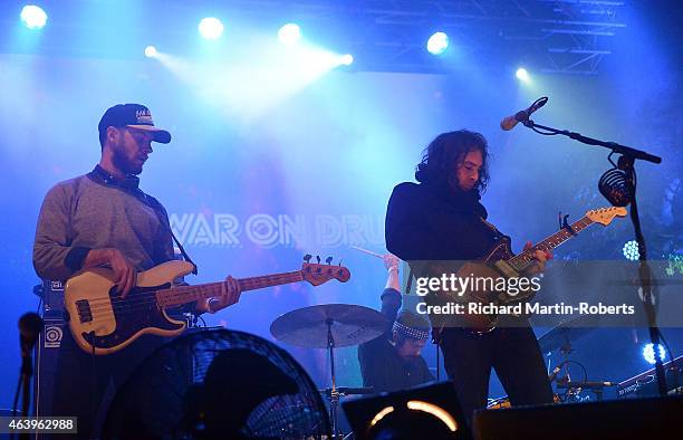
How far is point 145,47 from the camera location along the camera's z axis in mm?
8148

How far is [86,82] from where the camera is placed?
7.79 metres

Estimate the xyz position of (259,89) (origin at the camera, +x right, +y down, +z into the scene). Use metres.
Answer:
(-0.96, -1.52, 8.44)

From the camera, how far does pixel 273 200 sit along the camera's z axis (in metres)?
8.02

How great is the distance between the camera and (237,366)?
1.95 m

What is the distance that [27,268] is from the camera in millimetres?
7242

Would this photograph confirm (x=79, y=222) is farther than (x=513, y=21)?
No

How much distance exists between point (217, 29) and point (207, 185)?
6.04ft

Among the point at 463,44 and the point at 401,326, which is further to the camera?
the point at 463,44

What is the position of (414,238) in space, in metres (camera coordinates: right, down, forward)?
(0.42, 0.11, 4.16)

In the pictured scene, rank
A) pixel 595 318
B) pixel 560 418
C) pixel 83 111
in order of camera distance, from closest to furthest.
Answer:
1. pixel 560 418
2. pixel 595 318
3. pixel 83 111

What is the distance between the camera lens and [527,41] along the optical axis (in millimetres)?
9242

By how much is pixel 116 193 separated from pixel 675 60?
7.15m

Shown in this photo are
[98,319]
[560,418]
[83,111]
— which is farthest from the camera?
[83,111]

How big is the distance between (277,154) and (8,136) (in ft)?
9.24

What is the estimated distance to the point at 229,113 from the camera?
8.20 meters

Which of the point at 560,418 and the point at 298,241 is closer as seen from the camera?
the point at 560,418

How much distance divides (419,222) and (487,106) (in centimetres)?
553

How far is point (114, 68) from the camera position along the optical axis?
7.93 meters

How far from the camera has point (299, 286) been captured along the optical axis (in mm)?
7930

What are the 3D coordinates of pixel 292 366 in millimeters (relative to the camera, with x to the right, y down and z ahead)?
(-133, 403, 1981)

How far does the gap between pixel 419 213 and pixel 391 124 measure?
190 inches

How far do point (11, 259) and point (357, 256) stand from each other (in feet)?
11.8
